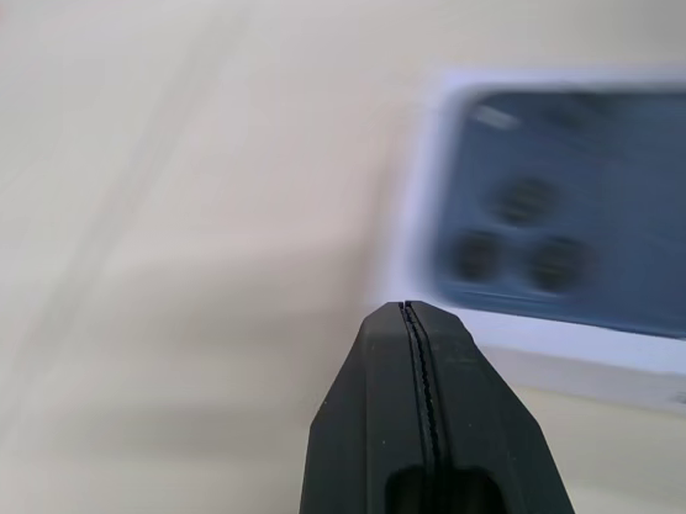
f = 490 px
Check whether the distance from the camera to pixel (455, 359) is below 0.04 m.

no

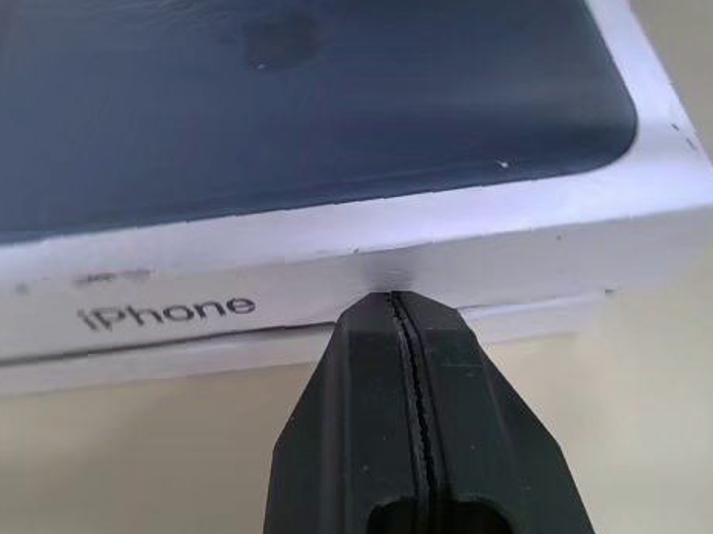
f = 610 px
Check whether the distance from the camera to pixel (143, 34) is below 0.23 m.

yes

